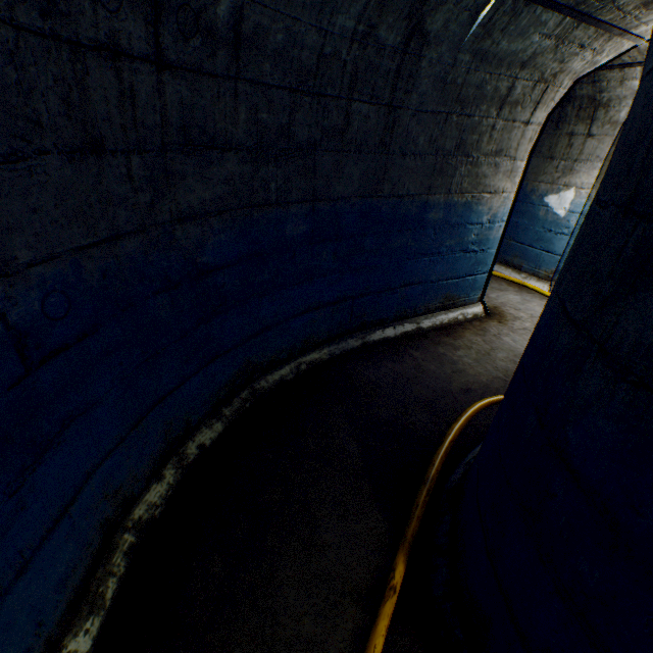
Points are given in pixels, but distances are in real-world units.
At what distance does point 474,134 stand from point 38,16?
3.24m

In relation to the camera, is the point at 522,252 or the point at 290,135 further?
the point at 522,252

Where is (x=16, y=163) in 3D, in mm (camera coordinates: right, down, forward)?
(-976, -513, 1029)

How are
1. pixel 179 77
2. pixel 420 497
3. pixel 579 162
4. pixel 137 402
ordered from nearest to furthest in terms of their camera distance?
pixel 179 77 < pixel 137 402 < pixel 420 497 < pixel 579 162

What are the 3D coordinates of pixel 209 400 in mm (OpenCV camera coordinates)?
(-870, 551, 2432)

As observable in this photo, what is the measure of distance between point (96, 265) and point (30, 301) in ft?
0.98

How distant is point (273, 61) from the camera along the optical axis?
1863 mm

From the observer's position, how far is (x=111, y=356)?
154 centimetres

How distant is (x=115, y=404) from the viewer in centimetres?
161

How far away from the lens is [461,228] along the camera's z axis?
3.66 m

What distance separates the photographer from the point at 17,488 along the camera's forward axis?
1.14m

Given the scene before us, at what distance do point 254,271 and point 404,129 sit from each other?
1757 mm

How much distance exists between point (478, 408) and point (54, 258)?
3028 mm

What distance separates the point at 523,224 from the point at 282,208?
501 centimetres

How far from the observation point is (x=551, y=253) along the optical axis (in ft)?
17.4

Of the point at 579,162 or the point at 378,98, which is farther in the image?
the point at 579,162

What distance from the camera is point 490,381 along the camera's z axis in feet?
10.9

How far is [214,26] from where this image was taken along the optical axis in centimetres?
154

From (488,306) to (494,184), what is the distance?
188 cm

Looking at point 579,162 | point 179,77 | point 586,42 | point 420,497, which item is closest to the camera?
point 179,77

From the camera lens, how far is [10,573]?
1133 mm

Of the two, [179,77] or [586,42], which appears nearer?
[179,77]

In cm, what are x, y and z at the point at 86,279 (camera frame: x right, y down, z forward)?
(-98, -19, 134)
